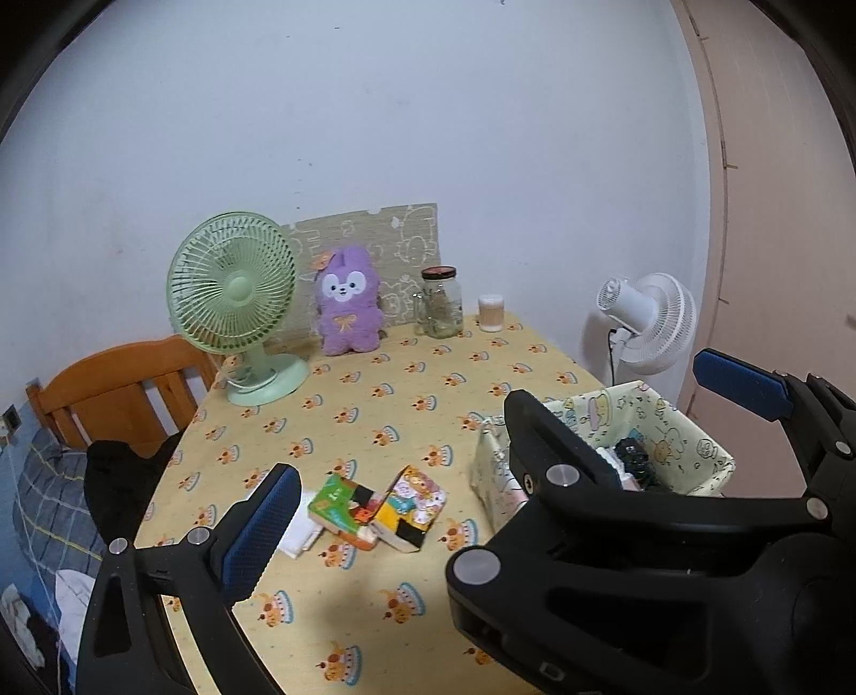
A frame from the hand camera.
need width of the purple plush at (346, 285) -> About 12.4 cm.
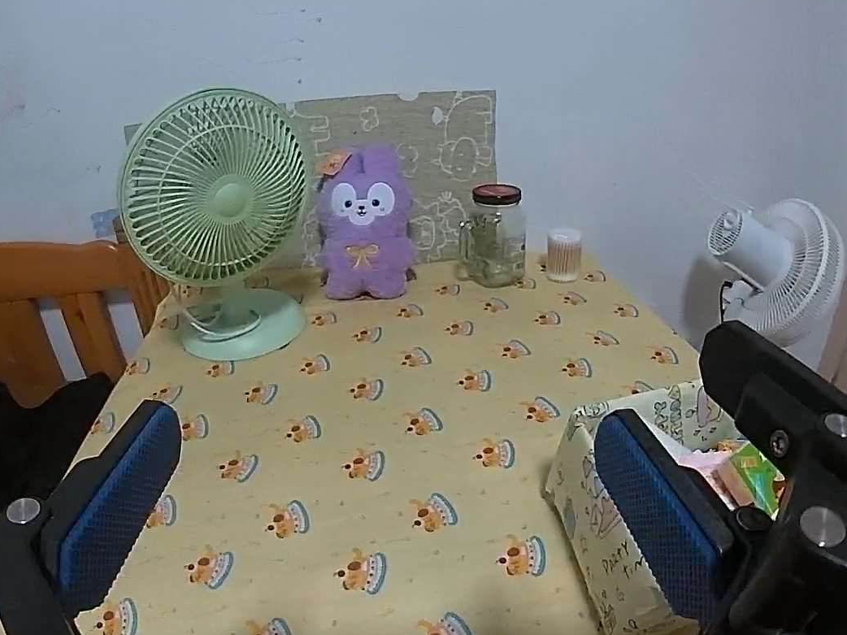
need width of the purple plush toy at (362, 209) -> About 12.4 cm.
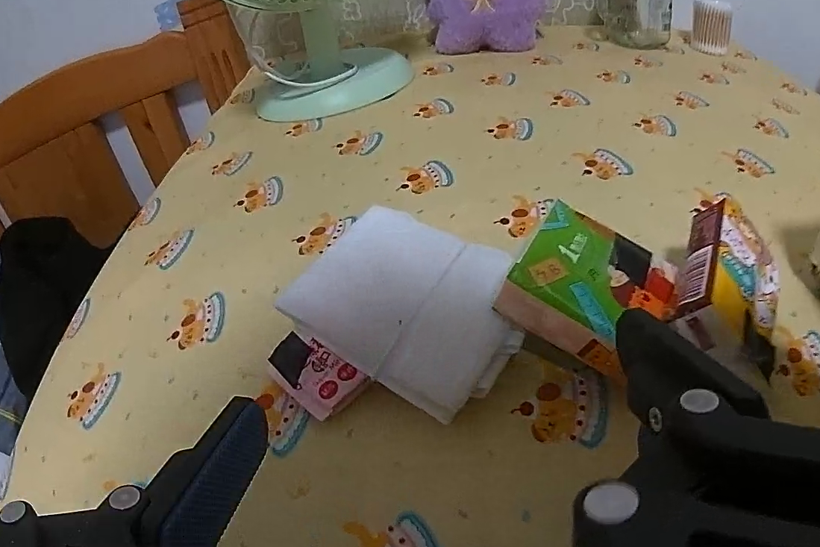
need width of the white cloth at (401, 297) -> About 8.6 cm.
